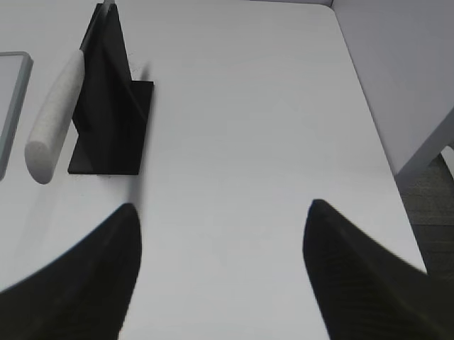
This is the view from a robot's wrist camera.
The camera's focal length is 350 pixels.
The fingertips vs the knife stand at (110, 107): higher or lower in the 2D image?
lower

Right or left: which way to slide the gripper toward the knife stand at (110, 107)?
left

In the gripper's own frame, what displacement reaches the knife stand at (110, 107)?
119 mm to the left; 34 mm down; 270 mm forward

